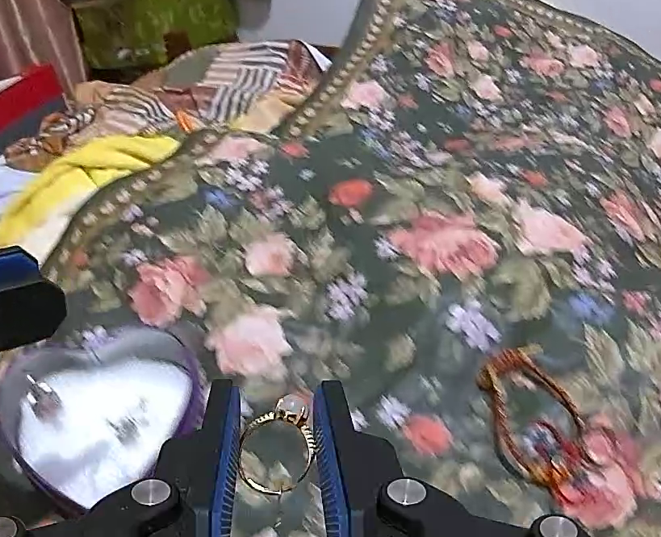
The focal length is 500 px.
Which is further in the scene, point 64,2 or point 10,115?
point 64,2

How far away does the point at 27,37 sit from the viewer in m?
1.410

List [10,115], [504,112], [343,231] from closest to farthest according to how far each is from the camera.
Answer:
[343,231] → [504,112] → [10,115]

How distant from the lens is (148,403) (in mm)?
210

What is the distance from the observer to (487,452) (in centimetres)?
21.9

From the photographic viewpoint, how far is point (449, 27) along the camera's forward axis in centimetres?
65.2

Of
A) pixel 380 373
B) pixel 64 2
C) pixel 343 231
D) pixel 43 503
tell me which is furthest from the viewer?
pixel 64 2

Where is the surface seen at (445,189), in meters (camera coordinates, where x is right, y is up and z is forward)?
(0.078, 0.052, 0.327)

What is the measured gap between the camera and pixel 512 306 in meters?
0.253

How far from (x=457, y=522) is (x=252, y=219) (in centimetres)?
28.9

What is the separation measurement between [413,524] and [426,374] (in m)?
0.176

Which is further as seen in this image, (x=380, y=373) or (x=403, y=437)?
(x=380, y=373)

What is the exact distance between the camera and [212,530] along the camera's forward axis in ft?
0.232

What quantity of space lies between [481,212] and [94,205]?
299 millimetres

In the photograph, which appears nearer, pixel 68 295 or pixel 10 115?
pixel 68 295

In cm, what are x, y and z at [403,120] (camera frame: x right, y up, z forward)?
(8.9, 17.5, 57.4)

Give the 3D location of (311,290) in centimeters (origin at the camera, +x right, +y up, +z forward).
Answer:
(-1.1, -1.3, 28.9)

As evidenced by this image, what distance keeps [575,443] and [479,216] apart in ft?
0.505

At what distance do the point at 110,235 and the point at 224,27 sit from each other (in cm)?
159.5

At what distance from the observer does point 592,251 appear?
28.6 cm

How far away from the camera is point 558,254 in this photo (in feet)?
0.916

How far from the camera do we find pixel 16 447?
0.588 ft

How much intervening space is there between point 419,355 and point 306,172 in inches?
7.06
